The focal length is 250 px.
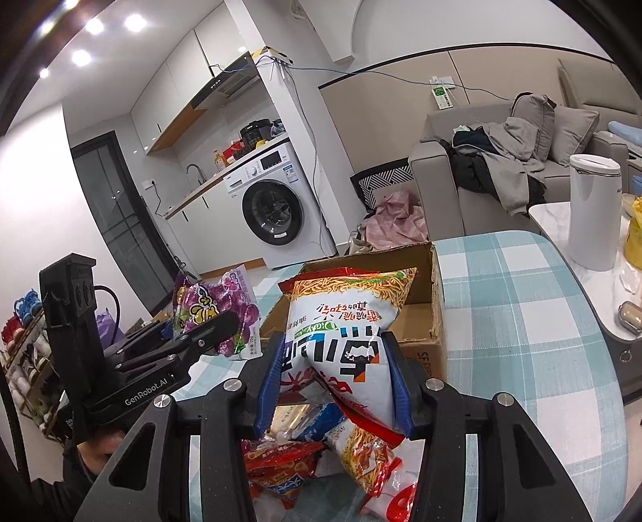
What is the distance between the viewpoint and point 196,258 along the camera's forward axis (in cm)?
263.0

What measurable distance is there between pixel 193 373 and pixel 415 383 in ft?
1.753

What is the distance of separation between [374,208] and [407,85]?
108.4 centimetres

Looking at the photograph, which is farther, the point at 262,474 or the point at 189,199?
the point at 189,199

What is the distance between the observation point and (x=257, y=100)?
1.762 meters

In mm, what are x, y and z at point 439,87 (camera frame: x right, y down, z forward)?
(783, -1399, 1283)

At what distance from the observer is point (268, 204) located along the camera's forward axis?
1.847 m

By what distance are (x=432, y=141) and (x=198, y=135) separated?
242.9cm

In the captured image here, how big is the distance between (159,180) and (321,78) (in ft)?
7.235

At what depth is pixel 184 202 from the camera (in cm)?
218.2

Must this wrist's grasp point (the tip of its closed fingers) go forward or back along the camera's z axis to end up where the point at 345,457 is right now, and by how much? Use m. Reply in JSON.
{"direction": "forward", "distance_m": 0.040}

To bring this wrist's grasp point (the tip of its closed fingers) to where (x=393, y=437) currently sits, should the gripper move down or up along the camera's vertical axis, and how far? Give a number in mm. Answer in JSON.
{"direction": "down", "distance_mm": 33}

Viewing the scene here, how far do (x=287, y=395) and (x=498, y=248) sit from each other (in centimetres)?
47.6

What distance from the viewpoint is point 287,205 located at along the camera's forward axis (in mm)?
1818

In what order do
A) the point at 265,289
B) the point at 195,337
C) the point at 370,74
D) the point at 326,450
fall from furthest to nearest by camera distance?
the point at 370,74 > the point at 265,289 > the point at 326,450 > the point at 195,337

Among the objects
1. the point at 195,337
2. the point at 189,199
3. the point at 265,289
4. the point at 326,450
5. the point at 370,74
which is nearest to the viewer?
the point at 195,337

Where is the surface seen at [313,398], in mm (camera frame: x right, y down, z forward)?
(-10, 59, 111)

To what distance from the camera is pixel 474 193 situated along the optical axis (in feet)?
3.407

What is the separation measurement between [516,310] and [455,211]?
1.038 metres

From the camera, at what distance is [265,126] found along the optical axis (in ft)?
5.516

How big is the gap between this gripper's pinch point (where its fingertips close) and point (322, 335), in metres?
0.025

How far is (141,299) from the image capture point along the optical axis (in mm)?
2154

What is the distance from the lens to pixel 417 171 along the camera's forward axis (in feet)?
3.651

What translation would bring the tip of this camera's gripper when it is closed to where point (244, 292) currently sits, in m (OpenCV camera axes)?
(-0.080, -0.024, 0.080)

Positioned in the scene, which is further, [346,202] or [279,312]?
[346,202]

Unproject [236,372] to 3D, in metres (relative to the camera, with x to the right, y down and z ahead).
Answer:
(-0.179, 0.176, 0.412)

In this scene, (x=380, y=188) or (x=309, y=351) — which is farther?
(x=380, y=188)
